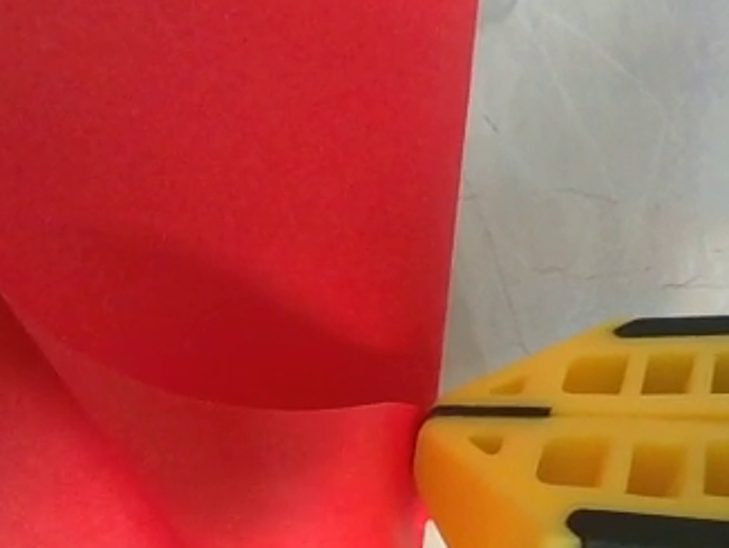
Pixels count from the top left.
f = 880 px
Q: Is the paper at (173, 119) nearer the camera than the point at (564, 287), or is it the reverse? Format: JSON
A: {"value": "paper at (173, 119)"}
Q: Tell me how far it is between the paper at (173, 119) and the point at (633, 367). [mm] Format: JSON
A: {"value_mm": 81}
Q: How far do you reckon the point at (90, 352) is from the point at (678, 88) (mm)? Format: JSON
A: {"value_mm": 153}
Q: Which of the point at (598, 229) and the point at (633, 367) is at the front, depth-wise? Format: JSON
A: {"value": "point at (633, 367)"}
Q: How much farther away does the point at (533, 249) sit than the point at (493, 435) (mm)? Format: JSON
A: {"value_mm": 44}
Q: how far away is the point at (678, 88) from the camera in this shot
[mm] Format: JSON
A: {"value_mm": 208}
